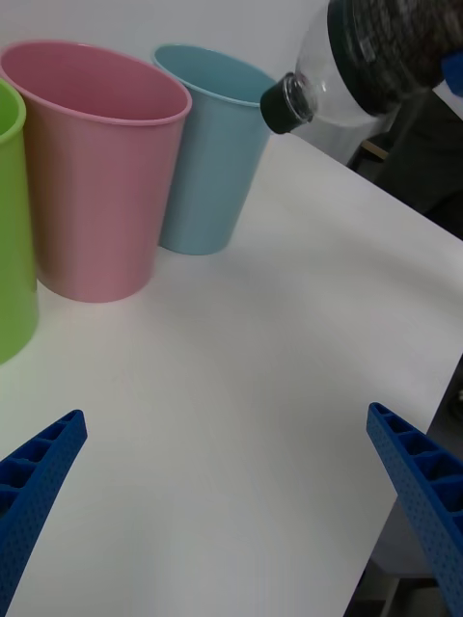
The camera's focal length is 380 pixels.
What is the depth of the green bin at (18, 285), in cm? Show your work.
True span ≈ 20.9 cm
Opposite edges: (18, 93), (18, 350)
Span in the image = 350 − 93 = 257 px
Depth = focal length × true span / span in the image = 380 × 20.9 / 257 = 30.9 cm
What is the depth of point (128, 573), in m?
0.268
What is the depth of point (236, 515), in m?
0.317
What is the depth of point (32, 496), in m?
0.107
